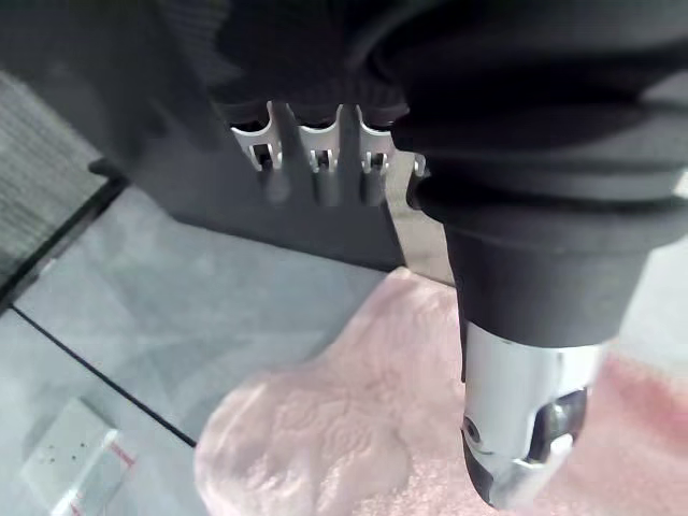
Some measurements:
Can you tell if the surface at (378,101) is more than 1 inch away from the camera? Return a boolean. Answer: True
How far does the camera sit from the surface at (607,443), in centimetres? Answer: 24.3 centimetres
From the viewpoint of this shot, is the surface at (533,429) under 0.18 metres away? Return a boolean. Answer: True
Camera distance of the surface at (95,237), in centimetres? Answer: 69.6 centimetres
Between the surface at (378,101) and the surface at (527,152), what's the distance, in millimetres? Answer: 42 millimetres
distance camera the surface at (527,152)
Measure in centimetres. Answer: 5.2 centimetres
